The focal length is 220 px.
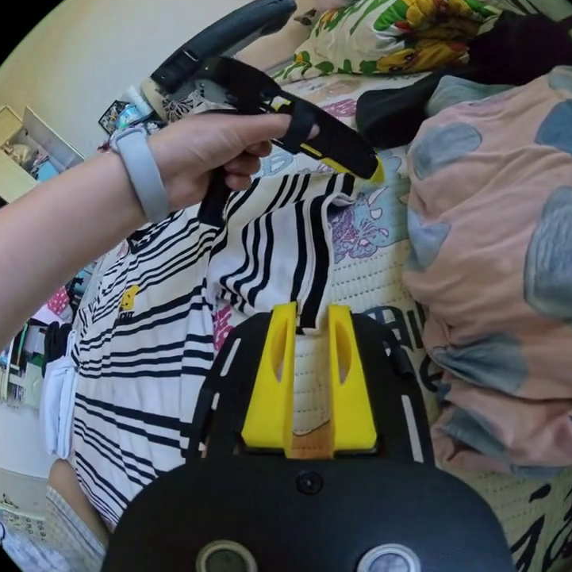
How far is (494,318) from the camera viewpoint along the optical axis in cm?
6.8

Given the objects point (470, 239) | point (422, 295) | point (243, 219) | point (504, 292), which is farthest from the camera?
point (243, 219)

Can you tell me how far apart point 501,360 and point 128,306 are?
48.2 cm

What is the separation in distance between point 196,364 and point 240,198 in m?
0.220

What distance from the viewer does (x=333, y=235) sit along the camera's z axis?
20.0 cm

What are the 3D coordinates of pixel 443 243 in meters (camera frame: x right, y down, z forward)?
(0.082, -0.025, 0.098)

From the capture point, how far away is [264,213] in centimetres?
25.9

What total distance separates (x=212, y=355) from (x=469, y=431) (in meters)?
0.209

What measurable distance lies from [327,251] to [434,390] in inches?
5.23

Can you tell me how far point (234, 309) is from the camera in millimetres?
212

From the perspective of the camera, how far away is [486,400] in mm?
67

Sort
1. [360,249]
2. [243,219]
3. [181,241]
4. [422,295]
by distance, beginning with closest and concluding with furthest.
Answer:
[422,295]
[360,249]
[243,219]
[181,241]

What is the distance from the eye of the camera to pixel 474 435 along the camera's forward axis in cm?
6.7

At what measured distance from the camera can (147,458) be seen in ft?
0.603

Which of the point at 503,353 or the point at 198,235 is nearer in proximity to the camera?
the point at 503,353

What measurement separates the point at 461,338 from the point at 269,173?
1.032 feet

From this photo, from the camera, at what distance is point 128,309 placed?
0.351 m

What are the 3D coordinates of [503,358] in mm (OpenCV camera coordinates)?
(96, 30, 65)

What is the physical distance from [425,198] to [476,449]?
0.166 m

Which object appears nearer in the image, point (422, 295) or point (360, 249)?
point (422, 295)

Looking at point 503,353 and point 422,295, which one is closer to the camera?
point 503,353

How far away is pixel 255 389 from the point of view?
7.2cm

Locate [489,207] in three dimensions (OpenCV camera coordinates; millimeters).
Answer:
(99, -44, 79)
